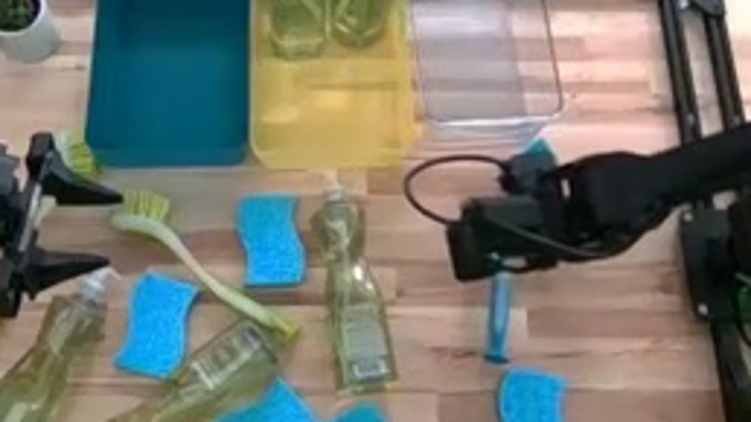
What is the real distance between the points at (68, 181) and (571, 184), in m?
0.473
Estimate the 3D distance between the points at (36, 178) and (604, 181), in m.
0.534
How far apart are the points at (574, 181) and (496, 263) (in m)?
0.168
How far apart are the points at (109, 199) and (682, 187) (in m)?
0.523
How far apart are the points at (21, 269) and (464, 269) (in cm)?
42.9
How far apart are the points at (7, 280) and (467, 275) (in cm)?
44.4
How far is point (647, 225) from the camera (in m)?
0.784
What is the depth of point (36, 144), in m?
0.908
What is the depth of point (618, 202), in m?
0.776
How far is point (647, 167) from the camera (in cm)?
77.2
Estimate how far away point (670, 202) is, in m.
0.767
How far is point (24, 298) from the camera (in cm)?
86.7
